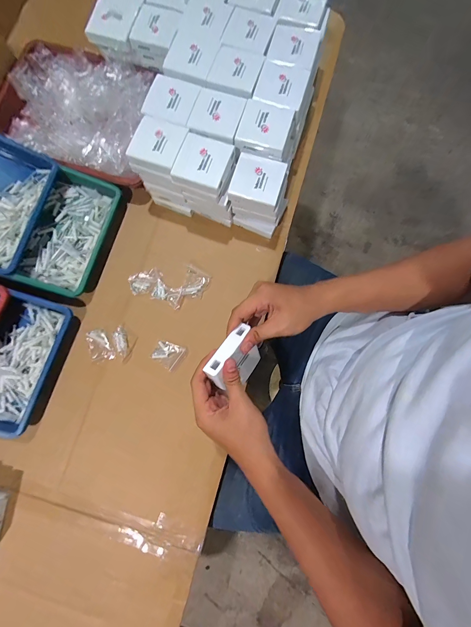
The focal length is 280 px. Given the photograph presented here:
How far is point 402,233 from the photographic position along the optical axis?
4.650 ft

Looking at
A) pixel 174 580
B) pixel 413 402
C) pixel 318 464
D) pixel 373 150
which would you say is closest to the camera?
pixel 413 402

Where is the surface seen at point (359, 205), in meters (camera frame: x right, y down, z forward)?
(0.628, -0.544, 1.393)

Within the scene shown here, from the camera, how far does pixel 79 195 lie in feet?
1.851

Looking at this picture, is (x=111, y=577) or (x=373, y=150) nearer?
(x=111, y=577)

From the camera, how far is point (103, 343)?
1.734ft

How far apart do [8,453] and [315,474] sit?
53.2 centimetres

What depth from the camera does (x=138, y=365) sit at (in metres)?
0.529

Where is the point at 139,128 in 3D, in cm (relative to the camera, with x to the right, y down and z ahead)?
(-16.2, -31.2, 46.7)

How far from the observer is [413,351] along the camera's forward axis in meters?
0.309

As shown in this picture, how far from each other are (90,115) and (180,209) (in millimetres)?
268

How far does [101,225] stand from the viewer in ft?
1.836

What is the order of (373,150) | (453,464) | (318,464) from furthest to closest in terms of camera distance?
(373,150), (318,464), (453,464)

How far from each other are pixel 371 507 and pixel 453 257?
1.105 ft

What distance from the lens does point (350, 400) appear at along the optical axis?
353mm

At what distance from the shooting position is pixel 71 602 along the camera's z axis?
17.64 inches

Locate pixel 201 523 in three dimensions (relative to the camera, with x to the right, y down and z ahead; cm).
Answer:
(-5.9, 36.2, 47.6)

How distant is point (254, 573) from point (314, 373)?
1133mm

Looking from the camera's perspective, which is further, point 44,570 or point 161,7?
point 161,7

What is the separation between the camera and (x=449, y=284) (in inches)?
14.94

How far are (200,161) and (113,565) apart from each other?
2.256 ft

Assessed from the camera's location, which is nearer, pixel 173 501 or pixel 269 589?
pixel 173 501

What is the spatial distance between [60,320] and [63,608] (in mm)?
474
